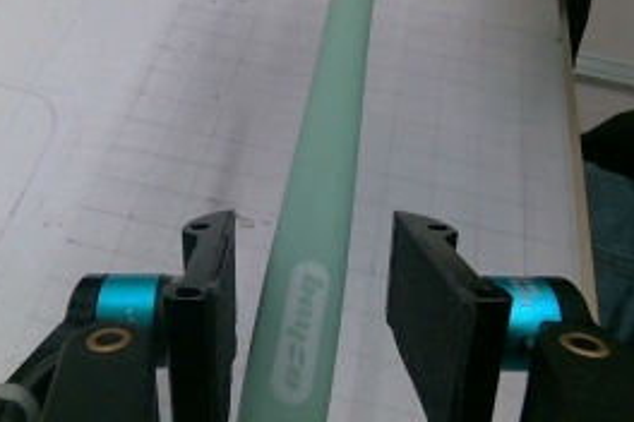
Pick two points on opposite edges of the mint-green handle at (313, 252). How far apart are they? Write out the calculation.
Actual size ≈ 1.7 cm
Endpoints: (272, 247), (346, 257)
Size in pixels = √((346 − 272)² + (257 − 247)²) = 75 px
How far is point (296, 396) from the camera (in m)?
0.093
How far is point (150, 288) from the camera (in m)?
0.082
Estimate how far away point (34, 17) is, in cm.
32.0
